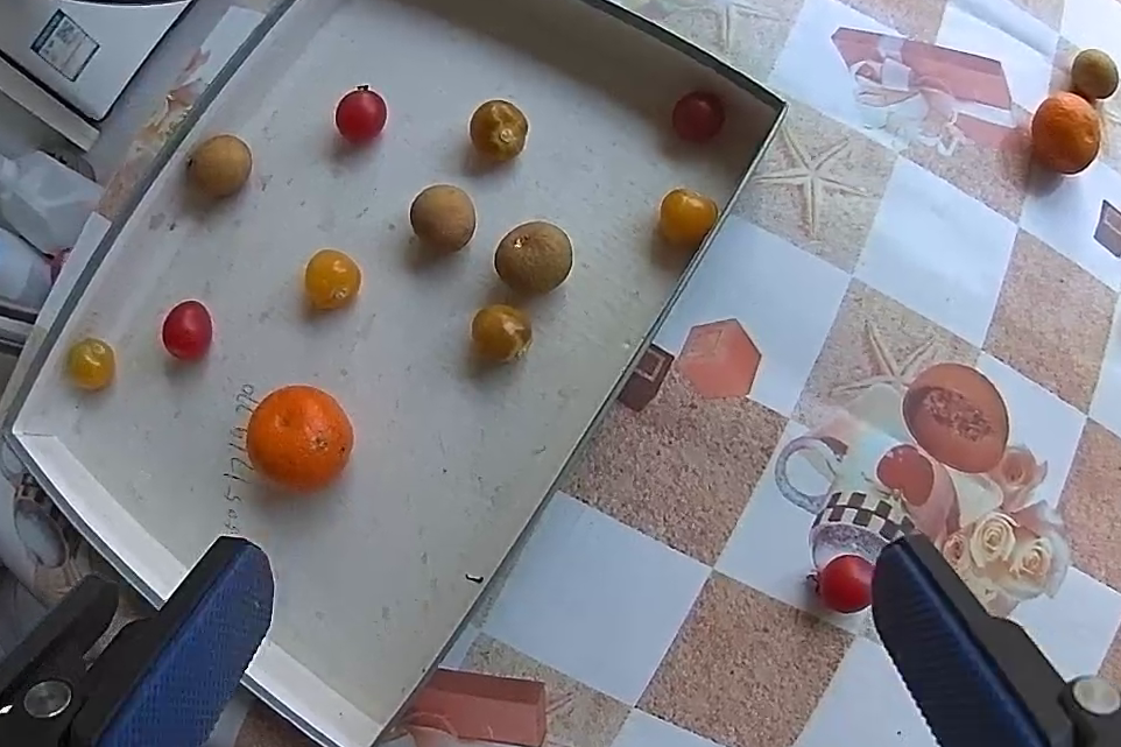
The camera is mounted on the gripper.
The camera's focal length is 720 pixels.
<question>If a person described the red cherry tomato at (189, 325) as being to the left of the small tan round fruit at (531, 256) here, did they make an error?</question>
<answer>No.</answer>
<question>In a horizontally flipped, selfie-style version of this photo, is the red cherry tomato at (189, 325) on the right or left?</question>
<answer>Right.</answer>
